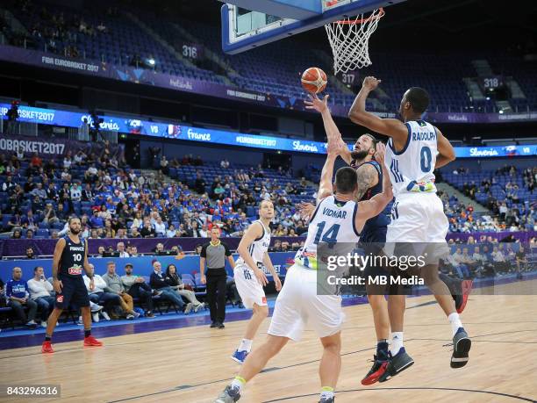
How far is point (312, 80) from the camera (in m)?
6.043
